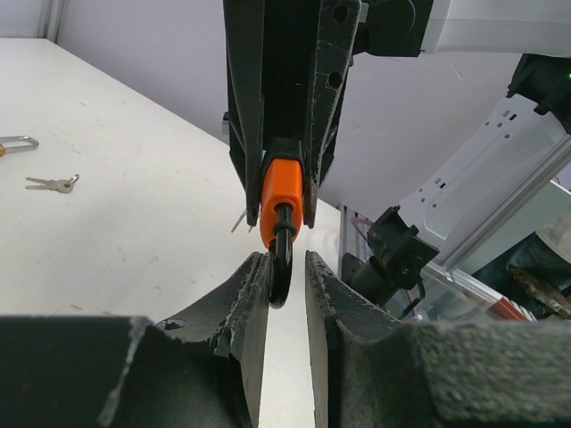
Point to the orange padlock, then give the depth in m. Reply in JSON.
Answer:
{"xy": [282, 192], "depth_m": 0.159}

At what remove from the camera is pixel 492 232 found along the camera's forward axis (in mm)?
768

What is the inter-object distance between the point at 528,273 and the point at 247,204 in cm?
193.6

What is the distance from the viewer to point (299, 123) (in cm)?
21.6

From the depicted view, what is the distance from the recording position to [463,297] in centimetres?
79.7

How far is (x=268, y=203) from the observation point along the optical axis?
160 millimetres

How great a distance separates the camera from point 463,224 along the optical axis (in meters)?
0.780

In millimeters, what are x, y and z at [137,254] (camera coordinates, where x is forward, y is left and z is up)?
(383, 163, -41)

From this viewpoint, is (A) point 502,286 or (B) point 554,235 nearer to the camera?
(B) point 554,235

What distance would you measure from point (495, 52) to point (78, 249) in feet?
1.455

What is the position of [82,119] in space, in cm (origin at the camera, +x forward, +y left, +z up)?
(53.4, 31.3, 15.0)

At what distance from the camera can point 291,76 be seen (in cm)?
20.6

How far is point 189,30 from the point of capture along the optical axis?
0.691 m

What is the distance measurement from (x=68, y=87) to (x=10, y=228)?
36.5 centimetres

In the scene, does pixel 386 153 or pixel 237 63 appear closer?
pixel 237 63

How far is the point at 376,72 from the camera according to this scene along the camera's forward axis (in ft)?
2.205

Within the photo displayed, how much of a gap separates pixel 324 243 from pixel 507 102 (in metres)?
0.338

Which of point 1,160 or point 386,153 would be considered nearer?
point 1,160
